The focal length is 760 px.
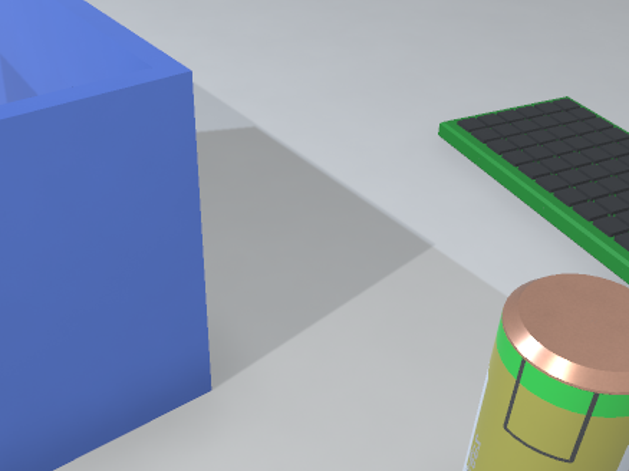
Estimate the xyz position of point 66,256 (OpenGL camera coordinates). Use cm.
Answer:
(-9.4, -0.8, -28.7)

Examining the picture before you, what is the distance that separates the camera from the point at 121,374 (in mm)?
335

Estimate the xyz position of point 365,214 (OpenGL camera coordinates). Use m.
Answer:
(0.035, 0.014, -0.518)

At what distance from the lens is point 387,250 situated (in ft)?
1.592

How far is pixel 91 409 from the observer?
33.4cm

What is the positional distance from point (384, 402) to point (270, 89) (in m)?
0.373

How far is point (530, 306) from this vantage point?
235 mm

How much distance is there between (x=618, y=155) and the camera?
22.28 inches

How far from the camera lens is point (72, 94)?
10.37 inches

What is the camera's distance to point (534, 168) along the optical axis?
0.544 metres

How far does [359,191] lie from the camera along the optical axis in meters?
0.542

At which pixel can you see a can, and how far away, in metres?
(556,437), 0.227 metres
